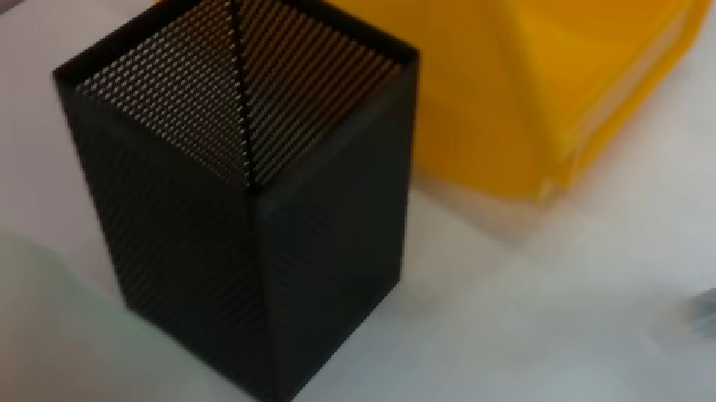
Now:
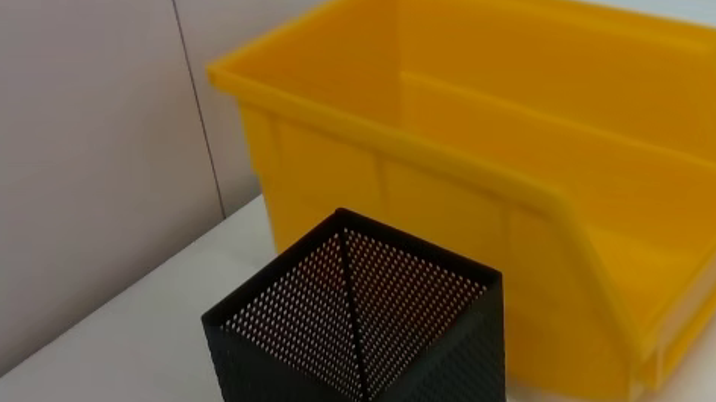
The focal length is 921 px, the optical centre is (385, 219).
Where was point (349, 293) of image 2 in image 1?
[238, 59]
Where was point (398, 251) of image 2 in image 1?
[299, 13]
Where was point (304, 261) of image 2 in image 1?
[184, 16]
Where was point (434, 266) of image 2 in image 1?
[341, 35]
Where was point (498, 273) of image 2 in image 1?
[416, 51]
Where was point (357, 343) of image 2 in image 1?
[244, 117]
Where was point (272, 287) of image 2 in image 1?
[144, 44]
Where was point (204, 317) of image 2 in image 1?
[56, 74]
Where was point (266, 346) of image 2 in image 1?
[135, 114]
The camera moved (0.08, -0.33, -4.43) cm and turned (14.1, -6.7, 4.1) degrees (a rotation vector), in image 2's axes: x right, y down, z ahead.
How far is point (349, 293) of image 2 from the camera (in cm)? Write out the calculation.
In image 1: (238, 59)
Lens distortion: small
With the camera's turn undone = (238, 59) rotated by (-14.1, 6.7, -4.1) degrees = (346, 295)
Shift in x = 346 - 349 = -3 px, too small to triangulate
Estimated depth ≈ 35.9 cm
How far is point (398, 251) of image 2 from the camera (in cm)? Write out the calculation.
In image 1: (299, 13)
Lens distortion: small
With the camera's turn undone = (299, 13) rotated by (-14.1, 6.7, -4.1) degrees = (402, 246)
Shift in y = 246 - 251 = -5 px, too small to triangulate
Estimated depth ≈ 33.1 cm
